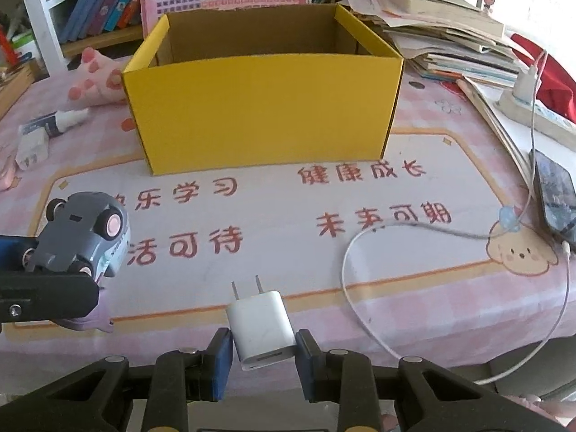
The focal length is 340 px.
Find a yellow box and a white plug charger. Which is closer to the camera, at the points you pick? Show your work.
Yellow box: pixel (289, 83), depth ≈ 25.3 cm
White plug charger: pixel (261, 328), depth ≈ 14.0 cm
Depths: 14.0 < 25.3
Closer to the camera: white plug charger
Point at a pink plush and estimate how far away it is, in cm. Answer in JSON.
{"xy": [97, 85], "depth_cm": 38.4}
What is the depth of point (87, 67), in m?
0.375
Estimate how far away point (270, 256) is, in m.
0.267
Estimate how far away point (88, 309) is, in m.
0.125
